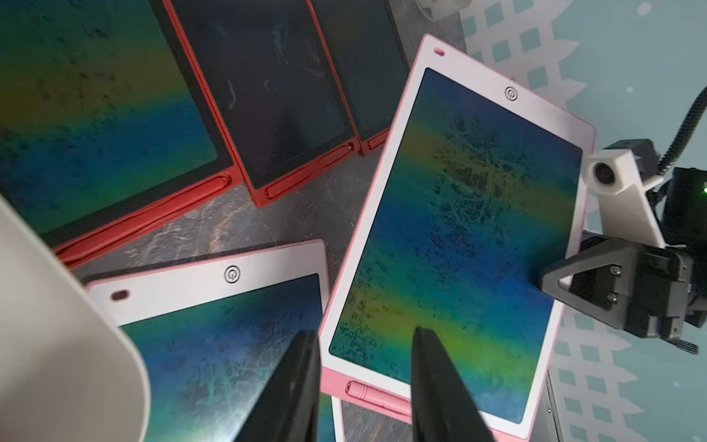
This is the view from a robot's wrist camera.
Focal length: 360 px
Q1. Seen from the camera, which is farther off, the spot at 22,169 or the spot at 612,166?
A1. The spot at 612,166

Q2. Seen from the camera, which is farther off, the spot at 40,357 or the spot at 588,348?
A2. The spot at 588,348

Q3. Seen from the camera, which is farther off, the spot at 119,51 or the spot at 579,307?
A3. The spot at 579,307

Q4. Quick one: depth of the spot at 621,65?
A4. 521 mm

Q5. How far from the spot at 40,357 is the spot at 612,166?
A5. 385 mm

